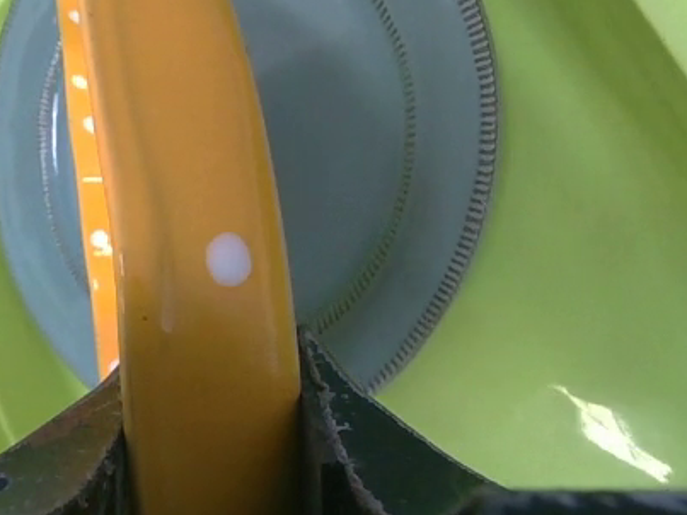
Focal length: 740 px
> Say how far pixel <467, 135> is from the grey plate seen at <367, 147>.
Just about 37 millimetres.
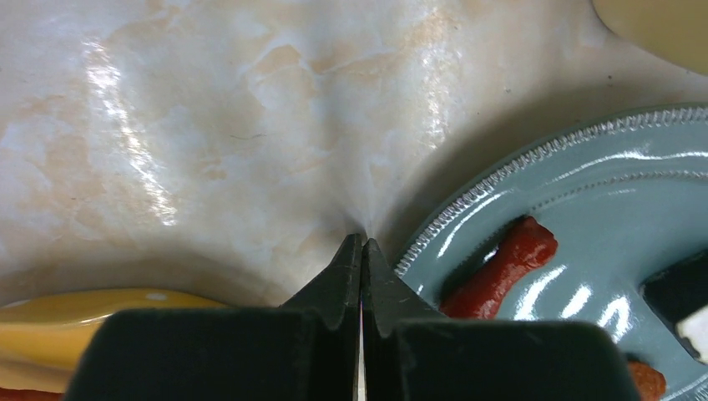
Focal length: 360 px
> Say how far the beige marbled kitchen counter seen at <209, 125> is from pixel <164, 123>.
Just about 14 millimetres.
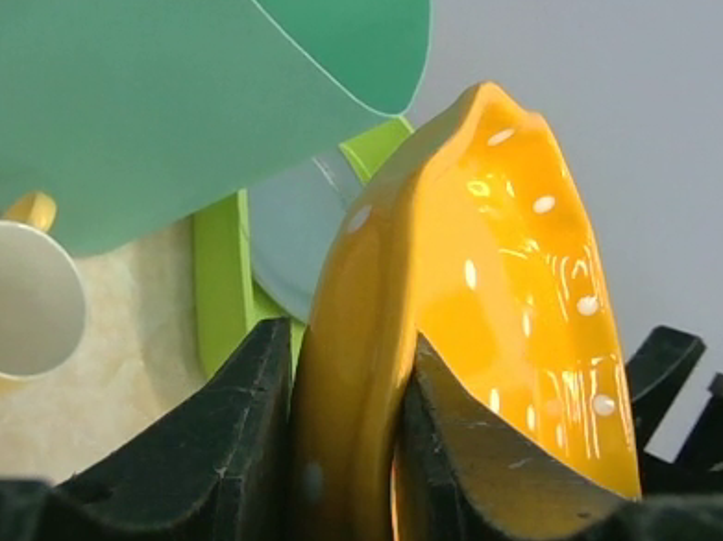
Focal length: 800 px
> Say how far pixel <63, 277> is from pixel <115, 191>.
Just about 76 millimetres.
